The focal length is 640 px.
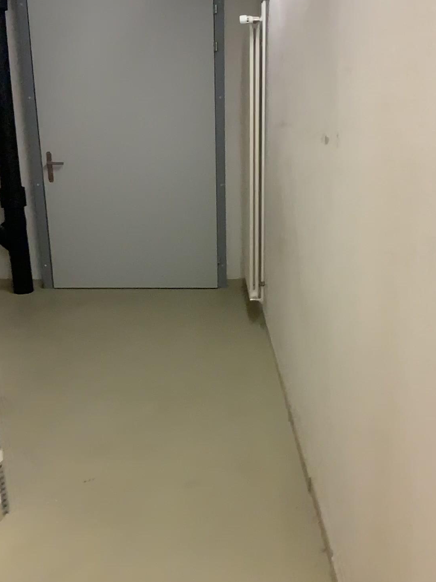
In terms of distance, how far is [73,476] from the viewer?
2584 millimetres

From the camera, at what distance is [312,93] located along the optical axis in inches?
85.9

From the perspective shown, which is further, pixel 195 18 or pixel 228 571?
pixel 195 18

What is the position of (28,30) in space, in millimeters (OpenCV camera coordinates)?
(-1384, -1899, 4634)

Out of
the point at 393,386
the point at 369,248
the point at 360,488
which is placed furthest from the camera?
the point at 360,488

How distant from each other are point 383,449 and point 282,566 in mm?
925

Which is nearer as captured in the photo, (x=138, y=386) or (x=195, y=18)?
(x=138, y=386)

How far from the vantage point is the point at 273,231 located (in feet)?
11.3

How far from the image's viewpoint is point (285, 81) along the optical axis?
2.88 metres

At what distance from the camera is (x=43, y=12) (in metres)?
4.59

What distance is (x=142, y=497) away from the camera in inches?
96.2

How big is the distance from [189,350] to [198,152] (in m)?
1.69

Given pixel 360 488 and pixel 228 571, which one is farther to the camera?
pixel 228 571

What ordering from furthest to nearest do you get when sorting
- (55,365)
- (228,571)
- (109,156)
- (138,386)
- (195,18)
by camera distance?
(109,156)
(195,18)
(55,365)
(138,386)
(228,571)

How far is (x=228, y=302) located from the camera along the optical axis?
4756 millimetres

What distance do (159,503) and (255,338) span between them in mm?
1787

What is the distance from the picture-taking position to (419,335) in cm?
112

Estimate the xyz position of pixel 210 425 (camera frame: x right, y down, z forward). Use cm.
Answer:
(-3, 63, 298)

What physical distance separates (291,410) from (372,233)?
5.39ft

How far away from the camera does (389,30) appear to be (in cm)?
126

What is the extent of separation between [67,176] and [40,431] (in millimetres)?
2511

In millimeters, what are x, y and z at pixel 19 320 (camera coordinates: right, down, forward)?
(-1387, 207, 4477)

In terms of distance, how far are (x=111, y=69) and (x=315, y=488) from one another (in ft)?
11.6
